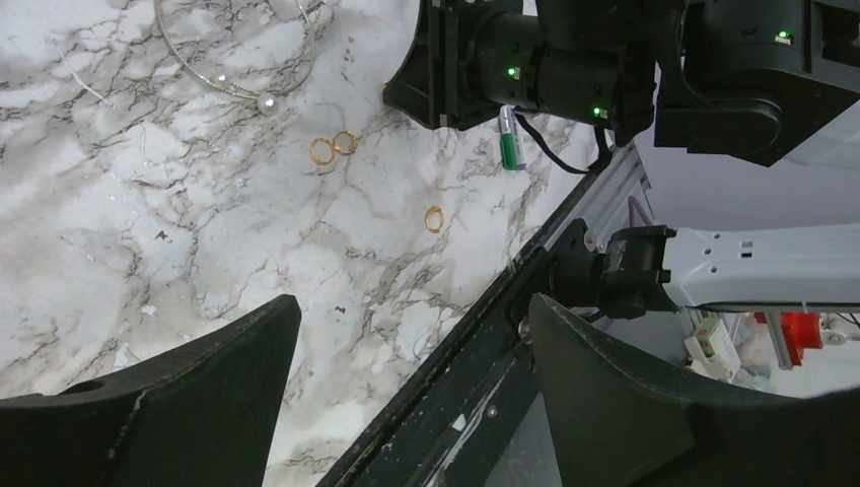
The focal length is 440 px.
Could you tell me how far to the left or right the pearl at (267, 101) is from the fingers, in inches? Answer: 4.4 left
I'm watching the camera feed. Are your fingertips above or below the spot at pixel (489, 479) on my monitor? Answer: above
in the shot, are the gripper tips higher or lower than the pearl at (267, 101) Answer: lower
